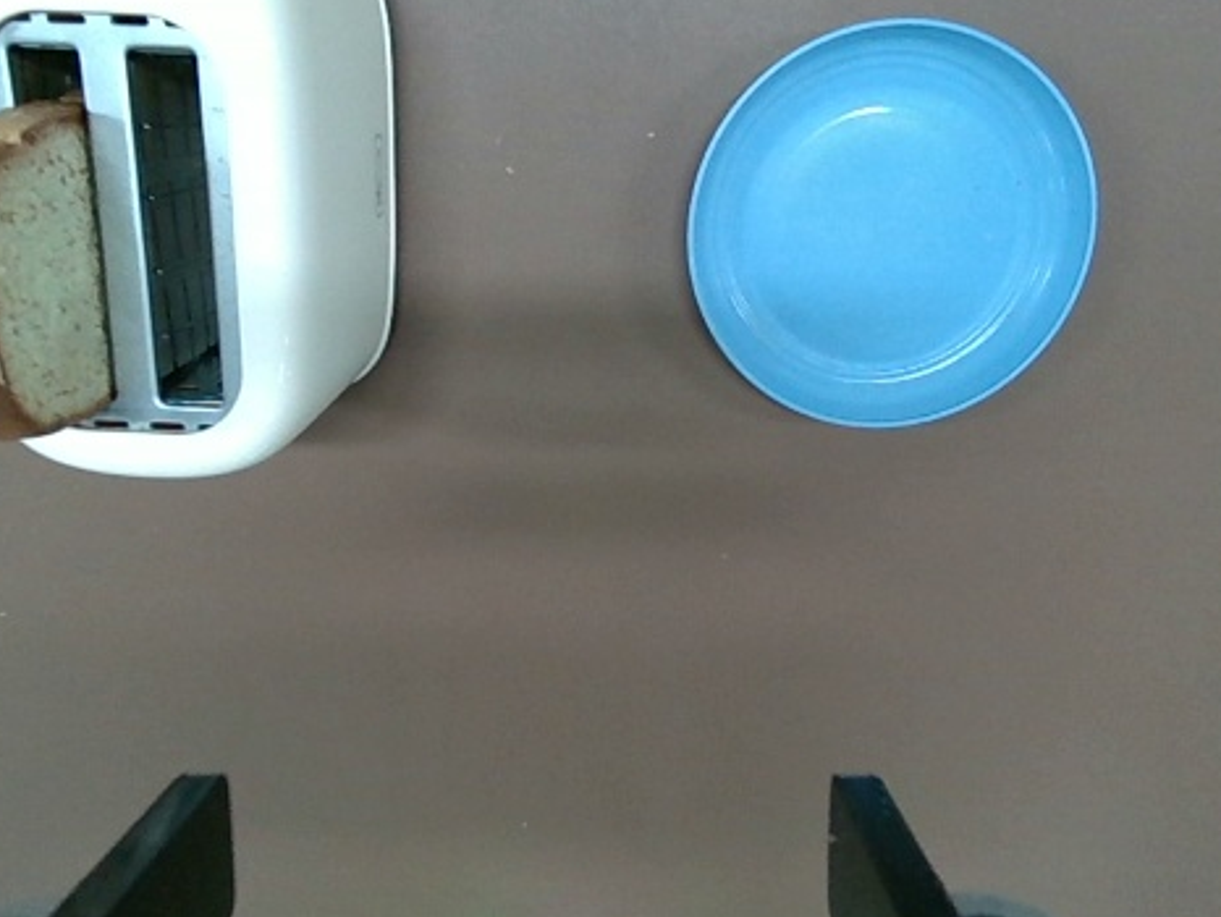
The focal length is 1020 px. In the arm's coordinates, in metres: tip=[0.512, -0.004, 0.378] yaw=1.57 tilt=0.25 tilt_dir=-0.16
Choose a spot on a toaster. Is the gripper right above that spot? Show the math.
Toaster: at (213, 19)
Where the gripper would land: (606, 284)
Error right in the image ≈ -0.126 m
Error up in the image ≈ 0.126 m
Image right, in the arm's axes = (cos(yaw), sin(yaw)) = (cos(1.57), sin(1.57)) = (0.001, 1.000)
Image up, in the arm's axes = (-sin(yaw), cos(yaw)) = (-1.000, 0.001)
Move = error right × image right + error up × image up = -0.126 × (0.001, 1.000) + 0.126 × (-1.000, 0.001) = (-0.126, -0.126) m
New position = tip + move = (0.512, -0.004) + (-0.126, -0.126) = (0.386, -0.130) m
Length of the move = √((-0.126)² + (-0.126)²) = 0.178 m
Lined up (within 0.02 m)? 0.178 ≥ 0.02, so no
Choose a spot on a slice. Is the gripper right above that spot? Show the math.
Slice: at (3, 229)
Where the gripper would land: (606, 284)
Error right in the image ≈ -0.178 m
Error up in the image ≈ 0.065 m
Image right, in the arm's axes = (cos(yaw), sin(yaw)) = (cos(1.57), sin(1.57)) = (0.001, 1.000)
Image up, in the arm's axes = (-sin(yaw), cos(yaw)) = (-1.000, 0.001)
Move = error right × image right + error up × image up = -0.178 × (0.001, 1.000) + 0.065 × (-1.000, 0.001) = (-0.065, -0.178) m
New position = tip + move = (0.512, -0.004) + (-0.065, -0.178) = (0.447, -0.182) m
Length of the move = √((-0.065)² + (-0.178)²) = 0.189 m
Lined up (within 0.02 m)? 0.189 ≥ 0.02, so no
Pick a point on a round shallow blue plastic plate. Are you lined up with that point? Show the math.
Round shallow blue plastic plate: at (894, 205)
Where the gripper would land: (606, 284)
Error right in the image ≈ 0.145 m
Error up in the image ≈ 0.039 m
Image right, in the arm's axes = (cos(yaw), sin(yaw)) = (cos(1.57), sin(1.57)) = (0.001, 1.000)
Image up, in the arm's axes = (-sin(yaw), cos(yaw)) = (-1.000, 0.001)
Move = error right × image right + error up × image up = 0.145 × (0.001, 1.000) + 0.039 × (-1.000, 0.001) = (-0.039, 0.145) m
New position = tip + move = (0.512, -0.004) + (-0.039, 0.145) = (0.473, 0.141) m
Length of the move = √((-0.039)² + 0.145²) = 0.150 m
Lined up (within 0.02 m)? 0.150 ≥ 0.02, so no
